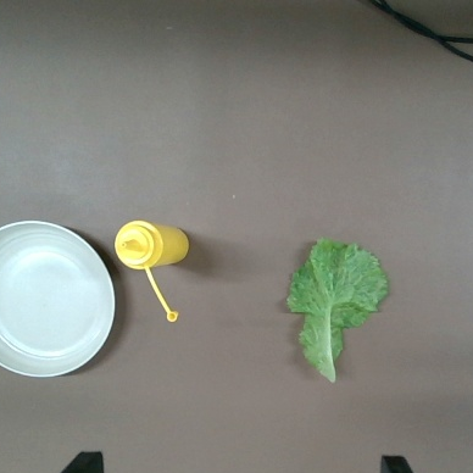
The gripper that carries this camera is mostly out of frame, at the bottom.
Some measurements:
**How far would the fingers have to move in a straight line to touch the leaf?**
436 mm

